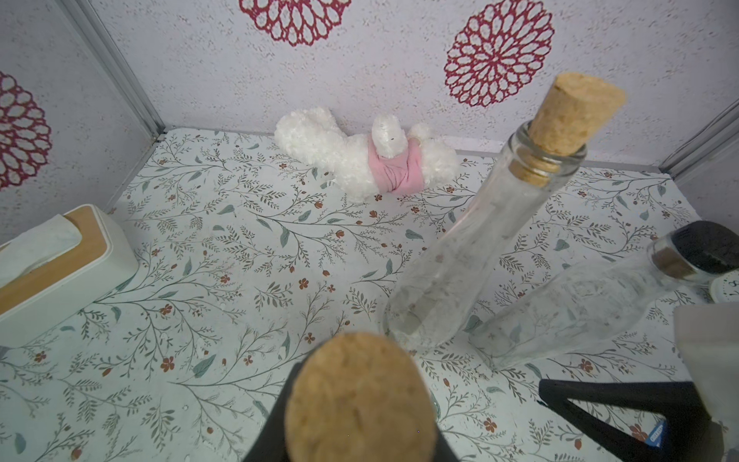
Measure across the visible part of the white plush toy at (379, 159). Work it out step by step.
Actual size: about 30.0 cm
Edges: (281, 148), (457, 168)
Size in the image = sqrt((457 - 281)^2 + (168 - 148)^2) = 177 px
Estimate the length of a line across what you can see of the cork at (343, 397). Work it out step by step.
Actual size: about 3.2 cm
Edges: (290, 397), (429, 397)
Size in the image = 429 - 290 = 139 px
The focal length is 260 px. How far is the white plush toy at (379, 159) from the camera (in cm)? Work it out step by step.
Distance from the camera = focal length * actual size / size in the image = 260 * 30.0 / 177 = 44.1 cm
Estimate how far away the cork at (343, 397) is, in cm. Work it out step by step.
Distance from the camera = focal length * actual size / size in the image = 260 * 3.2 / 139 = 6.0 cm
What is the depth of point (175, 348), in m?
0.36
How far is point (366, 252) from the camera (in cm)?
44.1
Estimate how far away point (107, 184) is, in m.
0.52
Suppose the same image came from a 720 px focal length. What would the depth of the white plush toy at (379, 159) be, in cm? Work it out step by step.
Distance from the camera = focal length * actual size / size in the image = 720 * 30.0 / 177 = 122.0 cm
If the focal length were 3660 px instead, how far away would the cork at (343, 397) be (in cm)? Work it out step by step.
Distance from the camera = focal length * actual size / size in the image = 3660 * 3.2 / 139 = 84.3 cm
